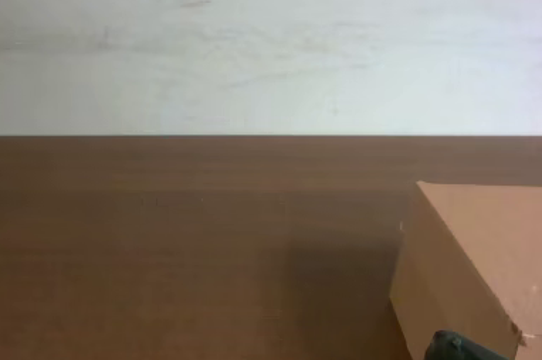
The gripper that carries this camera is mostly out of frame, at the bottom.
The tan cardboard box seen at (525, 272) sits 19 centimeters from the gripper's fingertips.
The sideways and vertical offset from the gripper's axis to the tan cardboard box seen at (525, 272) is 15 centimeters to the right and 6 centimeters down.
